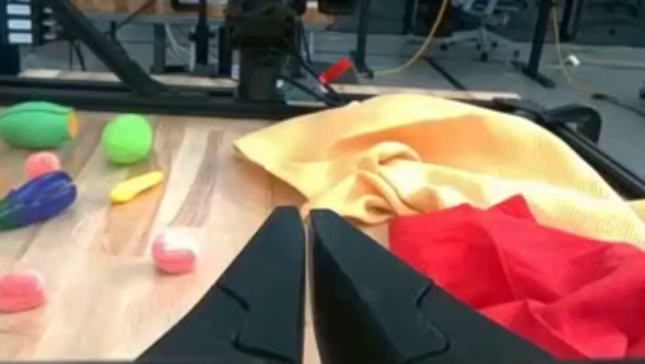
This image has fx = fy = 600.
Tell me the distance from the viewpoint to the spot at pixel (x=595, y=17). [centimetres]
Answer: Around 492.0 centimetres.
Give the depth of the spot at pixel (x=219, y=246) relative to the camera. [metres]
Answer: I'd estimate 0.459 metres.
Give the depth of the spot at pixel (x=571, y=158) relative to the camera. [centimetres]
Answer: 59.0 centimetres or so.
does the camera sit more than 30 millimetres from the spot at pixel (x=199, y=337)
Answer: yes
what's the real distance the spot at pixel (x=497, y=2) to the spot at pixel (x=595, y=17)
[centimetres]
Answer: I get 85.1 centimetres.
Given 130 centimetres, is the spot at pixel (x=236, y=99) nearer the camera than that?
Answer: yes
